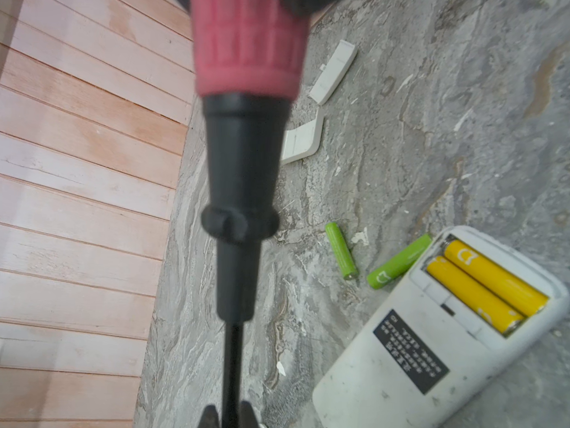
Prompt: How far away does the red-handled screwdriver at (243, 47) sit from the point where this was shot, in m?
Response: 0.049 metres

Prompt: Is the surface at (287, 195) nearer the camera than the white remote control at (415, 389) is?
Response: No

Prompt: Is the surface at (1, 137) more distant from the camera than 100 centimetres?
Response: No

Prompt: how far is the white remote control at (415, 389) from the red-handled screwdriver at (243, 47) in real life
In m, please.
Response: 0.164 metres

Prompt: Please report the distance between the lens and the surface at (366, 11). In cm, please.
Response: 29.1 centimetres

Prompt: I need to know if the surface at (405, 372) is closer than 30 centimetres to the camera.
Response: Yes

